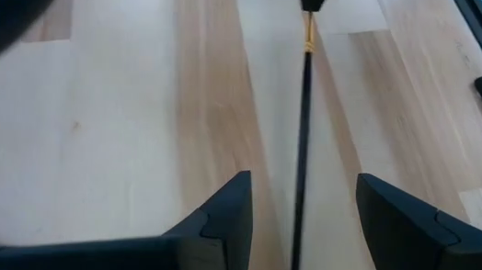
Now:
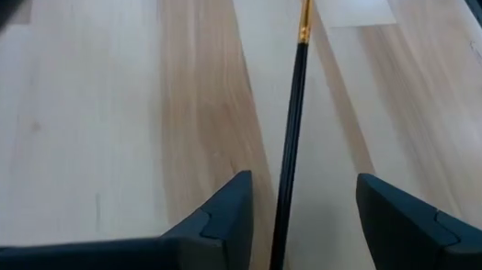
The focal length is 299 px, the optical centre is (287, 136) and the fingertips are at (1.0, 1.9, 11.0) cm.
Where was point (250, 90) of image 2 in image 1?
[252, 93]
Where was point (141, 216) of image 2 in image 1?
[161, 210]
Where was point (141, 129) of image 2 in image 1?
[161, 131]
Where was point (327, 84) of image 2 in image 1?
[320, 85]
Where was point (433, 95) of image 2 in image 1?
[418, 96]
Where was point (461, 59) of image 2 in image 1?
[448, 61]
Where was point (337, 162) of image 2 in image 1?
[325, 158]
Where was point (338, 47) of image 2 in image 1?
[332, 52]
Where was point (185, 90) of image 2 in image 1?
[196, 93]
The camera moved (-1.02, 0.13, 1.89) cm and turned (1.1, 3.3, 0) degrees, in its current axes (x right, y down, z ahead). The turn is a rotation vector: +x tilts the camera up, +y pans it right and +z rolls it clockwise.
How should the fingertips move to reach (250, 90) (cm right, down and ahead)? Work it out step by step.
Same point in image 1: (252, 93)
Lens distortion: small
Corrected for the turn = (252, 93) rotated by (-1.1, -3.3, 0) degrees = (235, 99)
Disparity in x = 235 − 250 = -15 px
Pixels from centre = 235 − 287 = -52 px
Depth = (focal length × move right − pixels from centre × move ahead) ÷ disparity = (299 × (-1.02) − (-52) × 1.89) ÷ (-15) = (-304.98 − (-98.28)) ÷ (-15) = -206.7 ÷ (-15) = 13.8 cm
Right of the camera = (x − centre x) × depth ÷ focal length = (250 − 287) × 13.8 ÷ 299 = -1.7 cm
Down from the camera = (y − centre y) × depth ÷ focal length = (90 − 136) × 13.8 ÷ 299 = -2.1 cm
From the fingertips = (right, down, depth) − fingertips = (-1.7, -2.1, 13.8) − (1.0, 1.9, 11.0) = (-2.7, -4.0, 2.8) cm
Between the fingers? no
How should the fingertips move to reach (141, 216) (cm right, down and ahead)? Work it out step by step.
Same point in image 1: (161, 210)
Lens distortion: small
Corrected for the turn = (161, 210) rotated by (-1.1, -3.3, 0) degrees = (139, 218)
Disparity in x = 139 − 141 = -2 px, too small to triangulate
Depth ≈ 10.4 cm
Right of the camera = (x − centre x) × depth ÷ focal length = (141 − 287) × 10.4 ÷ 299 = -5.1 cm
Down from the camera = (y − centre y) × depth ÷ focal length = (216 − 136) × 10.4 ÷ 299 = 2.8 cm
From the fingertips = (right, down, depth) − fingertips = (-5.1, 2.8, 10.4) − (1.0, 1.9, 11.0) = (-6.1, 0.9, -0.6) cm
Between the fingers? no
